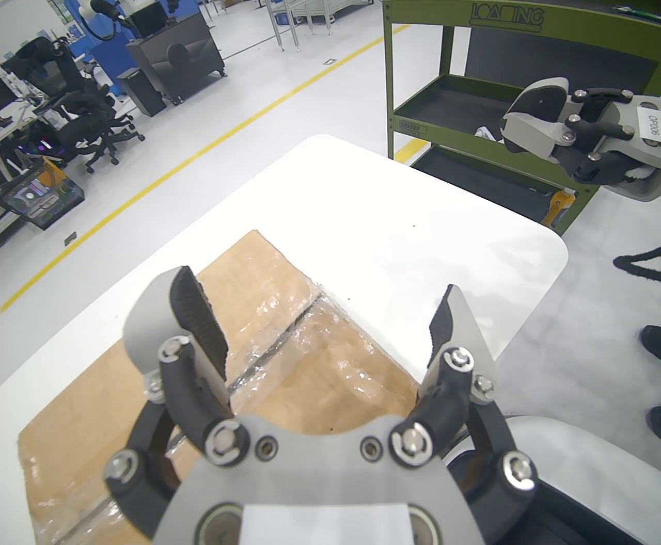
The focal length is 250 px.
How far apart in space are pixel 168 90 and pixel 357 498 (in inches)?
153.89

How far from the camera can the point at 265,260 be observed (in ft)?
0.77

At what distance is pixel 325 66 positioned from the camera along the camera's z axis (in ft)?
8.52

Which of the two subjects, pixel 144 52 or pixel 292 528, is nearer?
pixel 292 528

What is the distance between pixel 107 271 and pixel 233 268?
6.122 ft

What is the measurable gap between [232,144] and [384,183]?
205.4 centimetres

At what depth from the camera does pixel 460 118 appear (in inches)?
33.85

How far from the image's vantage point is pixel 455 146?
80.6cm

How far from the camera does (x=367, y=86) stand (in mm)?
2182

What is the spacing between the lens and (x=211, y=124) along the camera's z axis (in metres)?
2.39

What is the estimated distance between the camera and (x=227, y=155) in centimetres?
201.2

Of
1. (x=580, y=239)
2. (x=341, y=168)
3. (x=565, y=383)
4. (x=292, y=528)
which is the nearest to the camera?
(x=292, y=528)

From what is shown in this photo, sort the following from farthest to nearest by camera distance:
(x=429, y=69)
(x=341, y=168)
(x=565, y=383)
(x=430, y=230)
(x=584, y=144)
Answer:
1. (x=429, y=69)
2. (x=565, y=383)
3. (x=341, y=168)
4. (x=430, y=230)
5. (x=584, y=144)

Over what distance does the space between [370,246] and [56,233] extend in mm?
2850

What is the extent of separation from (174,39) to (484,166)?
3.49 meters

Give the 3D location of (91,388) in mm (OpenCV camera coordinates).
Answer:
(-207, 102, 208)

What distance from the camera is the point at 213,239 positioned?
1.683 ft

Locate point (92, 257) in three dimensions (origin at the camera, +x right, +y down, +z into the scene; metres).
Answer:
(-1.628, -0.125, 1.670)

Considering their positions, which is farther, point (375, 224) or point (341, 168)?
point (341, 168)

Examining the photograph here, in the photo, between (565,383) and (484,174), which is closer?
(565,383)

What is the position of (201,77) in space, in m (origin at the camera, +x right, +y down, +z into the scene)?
(-1.473, -2.425, 2.878)

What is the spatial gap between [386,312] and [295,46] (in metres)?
4.14

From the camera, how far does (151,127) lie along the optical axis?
8.804 ft
